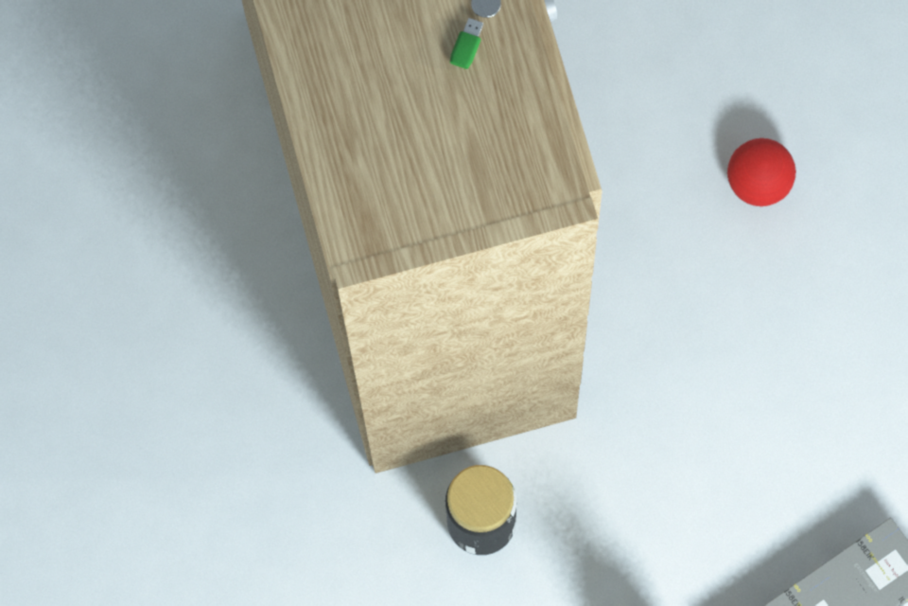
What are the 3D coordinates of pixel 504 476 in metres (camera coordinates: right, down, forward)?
(0.046, 0.159, 2.698)

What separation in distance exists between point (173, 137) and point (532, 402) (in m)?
0.475

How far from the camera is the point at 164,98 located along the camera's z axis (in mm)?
2929

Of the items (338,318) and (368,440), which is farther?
(368,440)

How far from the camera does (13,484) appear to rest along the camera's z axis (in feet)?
9.281

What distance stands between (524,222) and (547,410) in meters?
0.593

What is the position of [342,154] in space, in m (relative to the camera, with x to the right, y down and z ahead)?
(-0.083, -0.111, 2.216)

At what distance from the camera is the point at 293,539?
281.1 cm

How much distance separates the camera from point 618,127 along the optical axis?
291.4 centimetres

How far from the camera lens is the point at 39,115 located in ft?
9.601

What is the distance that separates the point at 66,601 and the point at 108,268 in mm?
329

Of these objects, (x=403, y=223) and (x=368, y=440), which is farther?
(x=368, y=440)

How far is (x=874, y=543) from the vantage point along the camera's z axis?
2.731 metres

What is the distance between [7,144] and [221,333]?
291 mm

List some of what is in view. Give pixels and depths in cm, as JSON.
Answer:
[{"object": "ball", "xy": [761, 171], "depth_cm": 283.1}, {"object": "jar", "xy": [480, 509], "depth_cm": 269.0}]

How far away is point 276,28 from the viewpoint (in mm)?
2243

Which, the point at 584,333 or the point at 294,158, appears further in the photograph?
the point at 584,333

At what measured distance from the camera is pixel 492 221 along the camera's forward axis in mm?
2200
